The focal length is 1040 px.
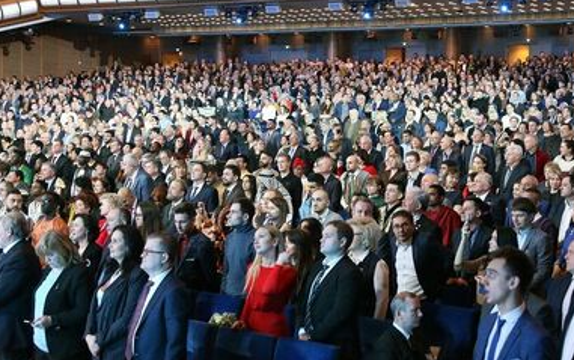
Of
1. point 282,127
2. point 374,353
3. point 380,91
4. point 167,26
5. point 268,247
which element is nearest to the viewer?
point 374,353

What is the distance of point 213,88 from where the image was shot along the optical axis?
886 inches

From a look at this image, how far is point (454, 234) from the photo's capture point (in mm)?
7909

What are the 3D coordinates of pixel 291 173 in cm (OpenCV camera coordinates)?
(5, -6, 1084)

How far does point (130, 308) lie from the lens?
5.28 metres

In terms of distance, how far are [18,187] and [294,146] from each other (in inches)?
148

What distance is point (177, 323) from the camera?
16.7 ft

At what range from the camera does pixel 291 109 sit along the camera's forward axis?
19.2 metres

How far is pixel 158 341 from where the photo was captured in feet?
16.8

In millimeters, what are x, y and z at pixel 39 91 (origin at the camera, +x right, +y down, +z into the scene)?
(-5628, -2027, 24225)

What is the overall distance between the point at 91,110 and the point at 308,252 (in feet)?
52.8

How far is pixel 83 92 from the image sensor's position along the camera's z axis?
23.2 metres

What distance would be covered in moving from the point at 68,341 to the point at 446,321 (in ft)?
6.84

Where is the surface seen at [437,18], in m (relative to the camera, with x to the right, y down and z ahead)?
(4.23, -4.53, 29.18)

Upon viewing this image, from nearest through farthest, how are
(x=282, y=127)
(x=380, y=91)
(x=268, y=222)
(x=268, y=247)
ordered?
(x=268, y=247), (x=268, y=222), (x=282, y=127), (x=380, y=91)

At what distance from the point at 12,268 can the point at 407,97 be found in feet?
41.5

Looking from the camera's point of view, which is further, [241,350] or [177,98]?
[177,98]

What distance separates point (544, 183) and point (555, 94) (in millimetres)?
8066

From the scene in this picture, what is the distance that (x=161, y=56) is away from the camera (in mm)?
35244

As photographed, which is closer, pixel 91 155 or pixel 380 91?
pixel 91 155

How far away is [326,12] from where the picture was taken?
29362 millimetres

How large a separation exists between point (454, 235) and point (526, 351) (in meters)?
4.17

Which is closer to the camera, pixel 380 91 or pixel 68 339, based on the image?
pixel 68 339
